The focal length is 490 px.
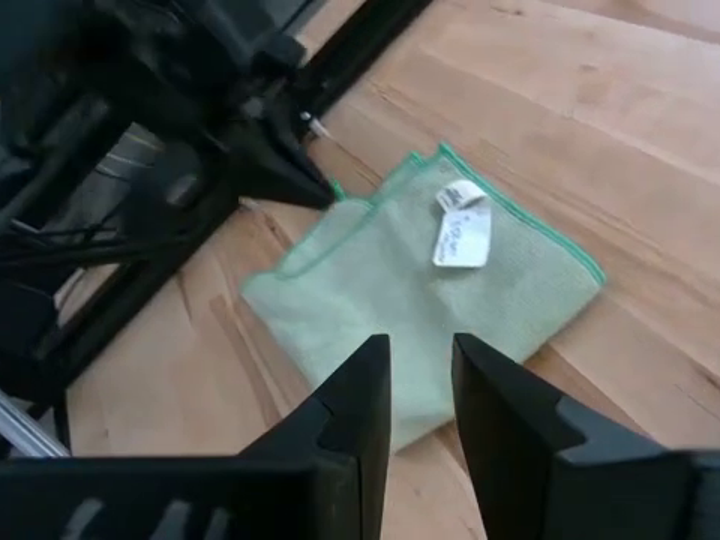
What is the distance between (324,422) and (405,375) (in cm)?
26.5

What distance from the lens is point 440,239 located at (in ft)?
1.118

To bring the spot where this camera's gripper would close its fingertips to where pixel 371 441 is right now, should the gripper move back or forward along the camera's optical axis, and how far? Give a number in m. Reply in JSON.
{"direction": "back", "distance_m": 0.040}

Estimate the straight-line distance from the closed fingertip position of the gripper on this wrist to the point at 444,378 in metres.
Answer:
0.212

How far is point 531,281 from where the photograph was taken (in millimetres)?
306

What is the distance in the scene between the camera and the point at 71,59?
260 millimetres

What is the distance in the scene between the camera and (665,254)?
0.891 ft

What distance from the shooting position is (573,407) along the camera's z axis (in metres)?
0.069

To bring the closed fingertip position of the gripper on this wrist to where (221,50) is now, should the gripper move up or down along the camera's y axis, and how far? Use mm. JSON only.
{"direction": "up", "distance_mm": 141}

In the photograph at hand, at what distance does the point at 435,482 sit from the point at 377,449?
0.236 meters

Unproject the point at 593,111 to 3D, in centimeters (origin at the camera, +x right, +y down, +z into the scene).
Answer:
(16.8, -11.3, 34.1)

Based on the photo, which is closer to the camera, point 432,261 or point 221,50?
point 221,50

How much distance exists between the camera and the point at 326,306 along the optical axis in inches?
15.12

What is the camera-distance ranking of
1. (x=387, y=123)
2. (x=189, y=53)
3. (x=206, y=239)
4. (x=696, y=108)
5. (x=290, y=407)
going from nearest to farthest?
(x=189, y=53), (x=696, y=108), (x=290, y=407), (x=387, y=123), (x=206, y=239)

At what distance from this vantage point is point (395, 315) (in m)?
0.351

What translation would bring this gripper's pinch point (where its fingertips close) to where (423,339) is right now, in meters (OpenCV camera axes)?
(0.029, 0.029, 0.224)

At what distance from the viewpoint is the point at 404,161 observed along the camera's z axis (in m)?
0.421

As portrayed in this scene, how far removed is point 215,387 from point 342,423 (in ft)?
1.277

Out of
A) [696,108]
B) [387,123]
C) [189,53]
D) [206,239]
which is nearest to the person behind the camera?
[189,53]

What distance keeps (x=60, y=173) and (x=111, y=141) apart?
8.8 cm

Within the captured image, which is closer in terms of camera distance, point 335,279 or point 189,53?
point 189,53

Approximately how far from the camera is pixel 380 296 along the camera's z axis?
1.200 feet

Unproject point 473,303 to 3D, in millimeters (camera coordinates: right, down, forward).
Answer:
(76, 23, 322)

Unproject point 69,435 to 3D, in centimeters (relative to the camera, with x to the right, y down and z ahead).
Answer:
(-30.1, 17.2, 51.4)

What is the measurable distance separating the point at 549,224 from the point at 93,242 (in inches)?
16.76

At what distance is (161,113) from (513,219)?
228 mm

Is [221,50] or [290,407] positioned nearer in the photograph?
[221,50]
